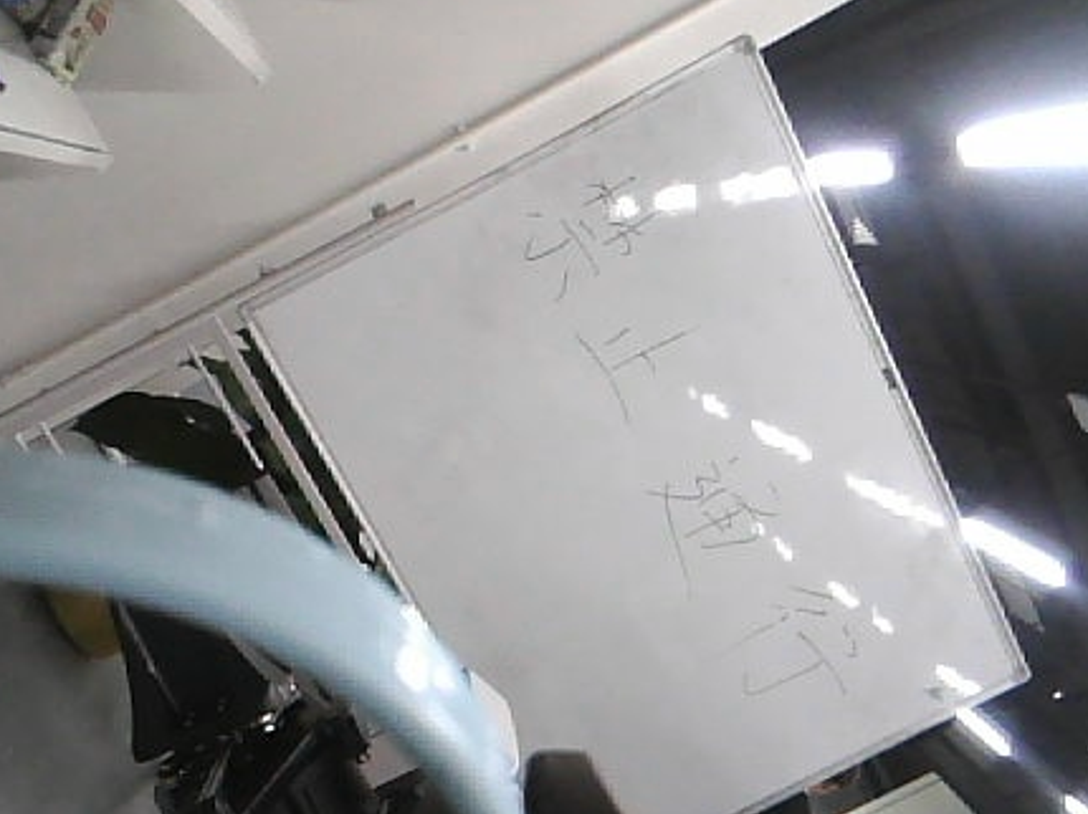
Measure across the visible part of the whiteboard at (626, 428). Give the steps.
True span ~ 117.3 cm
Edges: (495, 175), (808, 779)
Span in the image = sqrt((808 - 495)**2 + (779 - 175)**2) = 680 px
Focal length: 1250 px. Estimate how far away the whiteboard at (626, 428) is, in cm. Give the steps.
Distance from the camera = focal length * true span / span in the image = 1250 * 117.3 / 680 = 215.6 cm
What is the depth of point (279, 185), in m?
2.23
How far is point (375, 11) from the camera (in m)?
2.17
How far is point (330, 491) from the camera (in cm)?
208.6
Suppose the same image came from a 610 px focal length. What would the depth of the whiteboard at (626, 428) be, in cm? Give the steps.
Distance from the camera = focal length * true span / span in the image = 610 * 117.3 / 680 = 105.2 cm
